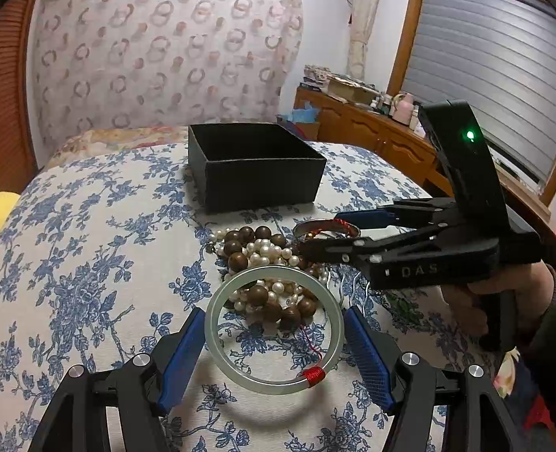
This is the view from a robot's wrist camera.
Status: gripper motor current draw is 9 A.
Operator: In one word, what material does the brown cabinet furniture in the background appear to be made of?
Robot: Wood
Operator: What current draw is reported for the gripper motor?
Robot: The reported gripper motor current draw is 9 A.
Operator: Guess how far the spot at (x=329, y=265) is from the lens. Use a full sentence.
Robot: The depth of the spot at (x=329, y=265) is 20.9cm.
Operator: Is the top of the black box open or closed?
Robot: Open at the top.
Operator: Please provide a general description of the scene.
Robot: A black box and a collection of brown and pale beads rest on a white surface covering with a blue floral pattern. A hand holds a black gripping device at the right, while dark gripper jaws appear in the foreground. Wooden furniture and a window covering are visible in the background.
